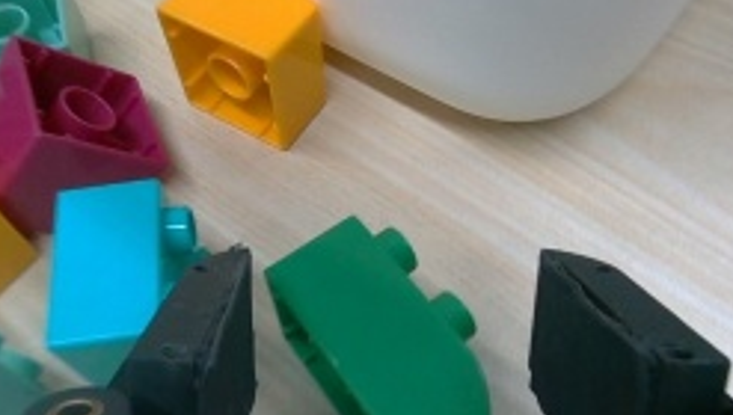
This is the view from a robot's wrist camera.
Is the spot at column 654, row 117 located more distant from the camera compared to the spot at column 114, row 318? Yep.
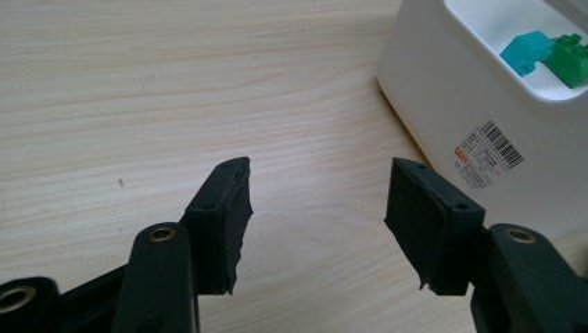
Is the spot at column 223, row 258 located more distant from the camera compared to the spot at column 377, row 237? Nope.
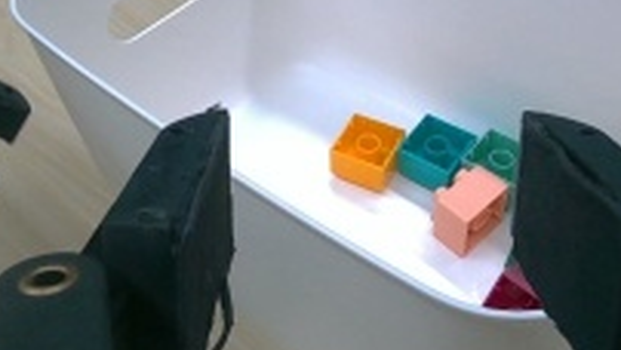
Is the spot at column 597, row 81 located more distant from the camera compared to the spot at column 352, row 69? Nope.
